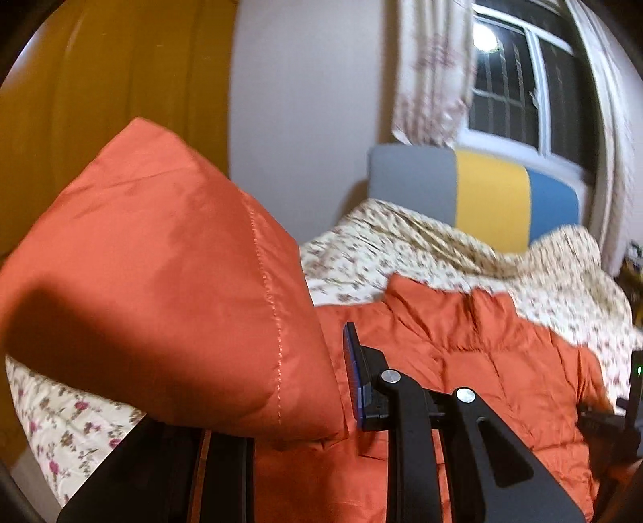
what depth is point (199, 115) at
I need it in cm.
110.9 cm
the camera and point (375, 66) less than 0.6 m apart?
no
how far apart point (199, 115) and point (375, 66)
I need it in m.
1.021 m
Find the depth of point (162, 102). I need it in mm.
829 mm
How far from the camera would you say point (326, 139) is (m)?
1.260 m
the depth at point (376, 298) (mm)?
431 mm
